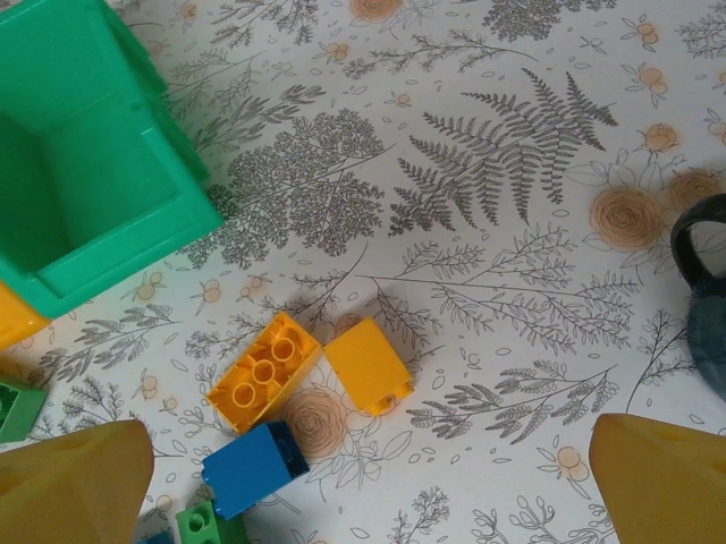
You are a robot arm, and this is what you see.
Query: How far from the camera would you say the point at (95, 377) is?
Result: 28.1cm.
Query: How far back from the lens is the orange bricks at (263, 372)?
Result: 24.8cm.
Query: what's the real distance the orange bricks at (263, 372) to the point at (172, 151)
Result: 13.2cm.
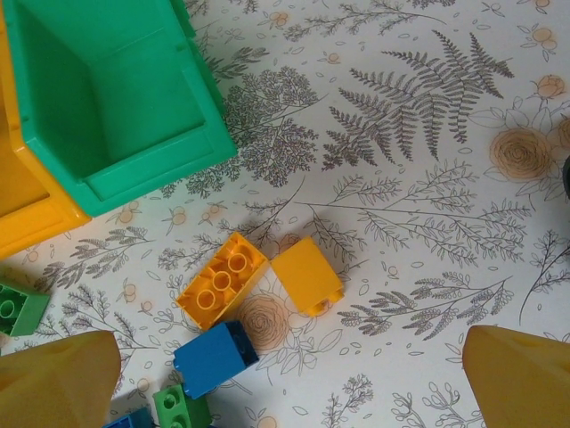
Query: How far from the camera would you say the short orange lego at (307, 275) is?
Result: 21.5cm.
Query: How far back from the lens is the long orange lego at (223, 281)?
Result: 24.2cm.
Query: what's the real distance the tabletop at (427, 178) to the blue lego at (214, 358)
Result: 18.8cm.
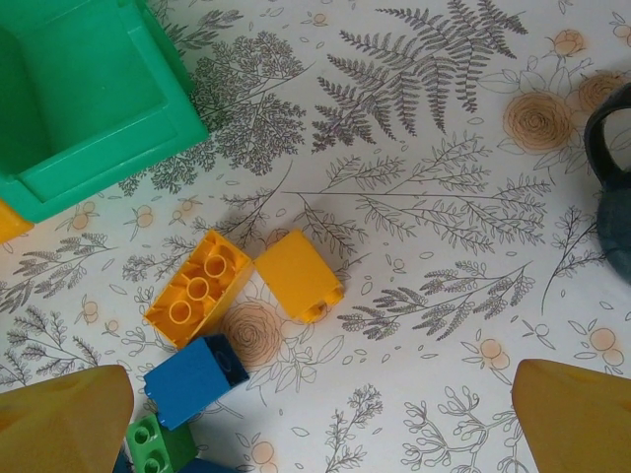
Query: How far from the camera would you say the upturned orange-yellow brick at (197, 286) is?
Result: 22.3cm.
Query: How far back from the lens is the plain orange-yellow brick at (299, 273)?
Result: 20.1cm.
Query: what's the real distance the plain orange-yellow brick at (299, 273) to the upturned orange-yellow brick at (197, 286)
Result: 6.5cm.
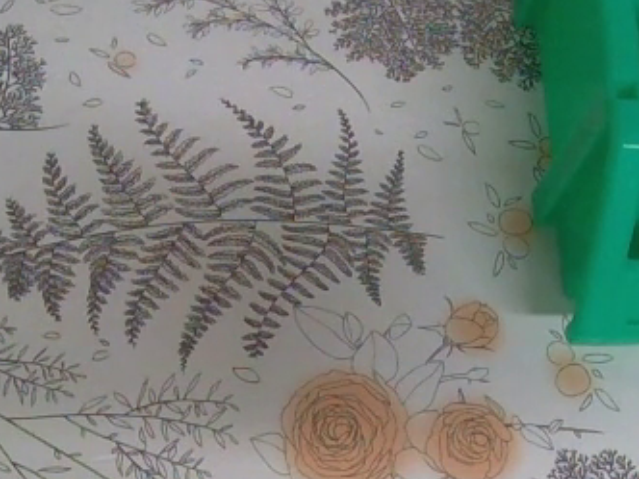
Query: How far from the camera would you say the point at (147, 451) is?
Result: 23.2cm.
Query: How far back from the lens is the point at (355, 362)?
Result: 24.7cm.
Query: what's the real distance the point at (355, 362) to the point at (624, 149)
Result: 10.8cm.
